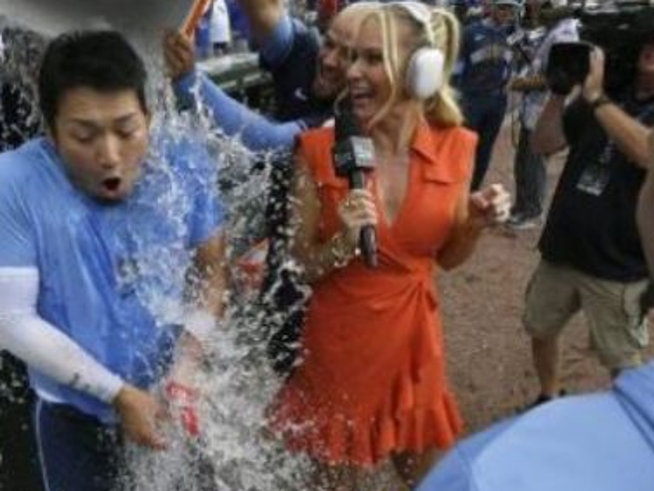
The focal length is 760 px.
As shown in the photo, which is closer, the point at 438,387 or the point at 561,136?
the point at 438,387

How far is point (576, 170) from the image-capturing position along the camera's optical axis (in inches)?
145

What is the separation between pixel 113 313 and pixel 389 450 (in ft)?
3.92

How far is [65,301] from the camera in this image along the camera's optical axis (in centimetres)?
196

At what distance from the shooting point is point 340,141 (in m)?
2.42

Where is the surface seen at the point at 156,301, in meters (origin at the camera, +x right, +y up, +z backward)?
(-0.49, -0.16, -2.15)

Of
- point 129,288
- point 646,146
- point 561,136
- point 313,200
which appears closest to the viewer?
point 129,288

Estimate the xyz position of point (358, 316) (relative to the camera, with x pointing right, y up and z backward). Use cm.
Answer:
(8, -24, -260)

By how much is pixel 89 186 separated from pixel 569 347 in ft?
12.6

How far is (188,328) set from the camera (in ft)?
7.36

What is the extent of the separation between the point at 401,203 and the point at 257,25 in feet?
2.63

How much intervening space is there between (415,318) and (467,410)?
1847 mm

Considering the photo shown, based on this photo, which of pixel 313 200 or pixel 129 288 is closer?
pixel 129 288

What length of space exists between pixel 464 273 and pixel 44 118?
4713 mm

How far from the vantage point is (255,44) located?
2.96 meters

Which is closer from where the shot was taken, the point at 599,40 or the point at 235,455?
the point at 235,455

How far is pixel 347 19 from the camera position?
264cm

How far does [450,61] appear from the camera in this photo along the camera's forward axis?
2717 mm

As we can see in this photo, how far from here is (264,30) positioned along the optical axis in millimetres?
2743

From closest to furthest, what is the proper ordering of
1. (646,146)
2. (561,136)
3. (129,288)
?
1. (129,288)
2. (646,146)
3. (561,136)

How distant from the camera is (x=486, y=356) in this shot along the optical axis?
4996mm

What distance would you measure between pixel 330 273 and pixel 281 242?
200 millimetres

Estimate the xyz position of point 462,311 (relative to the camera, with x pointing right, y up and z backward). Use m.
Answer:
(0.89, -0.46, -5.63)
